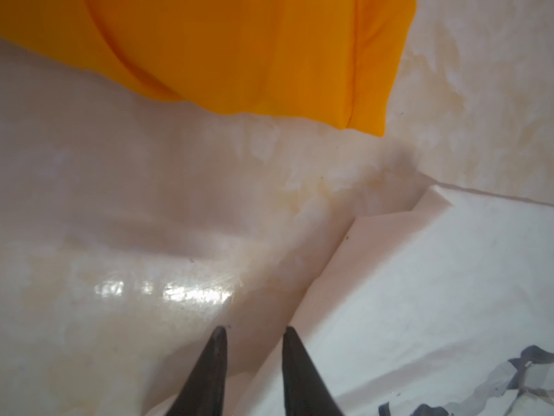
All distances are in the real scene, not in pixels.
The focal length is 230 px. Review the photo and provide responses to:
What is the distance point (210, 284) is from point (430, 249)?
0.147 m

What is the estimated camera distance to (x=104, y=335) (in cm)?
10.8

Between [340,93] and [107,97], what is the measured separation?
0.293 ft

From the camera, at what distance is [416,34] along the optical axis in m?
0.127

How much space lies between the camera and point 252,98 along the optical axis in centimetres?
7.9

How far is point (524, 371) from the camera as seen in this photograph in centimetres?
29.0

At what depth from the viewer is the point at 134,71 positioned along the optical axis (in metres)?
0.066

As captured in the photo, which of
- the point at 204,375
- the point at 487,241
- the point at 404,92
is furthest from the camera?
the point at 487,241

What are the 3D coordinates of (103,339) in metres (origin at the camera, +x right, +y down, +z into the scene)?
(-0.087, 0.061, 0.109)

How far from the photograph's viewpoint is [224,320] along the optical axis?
0.432 ft

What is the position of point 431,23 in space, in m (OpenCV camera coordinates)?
(0.079, -0.090, 0.129)

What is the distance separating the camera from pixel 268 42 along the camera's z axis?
70mm

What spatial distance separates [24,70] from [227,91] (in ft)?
0.241

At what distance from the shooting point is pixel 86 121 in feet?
0.276

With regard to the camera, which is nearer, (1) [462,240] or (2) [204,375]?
(2) [204,375]

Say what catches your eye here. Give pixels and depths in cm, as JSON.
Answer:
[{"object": "shorts", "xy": [235, 54], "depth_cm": 6.8}]

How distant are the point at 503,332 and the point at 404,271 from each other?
0.546 ft

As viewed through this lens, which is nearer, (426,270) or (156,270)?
(156,270)
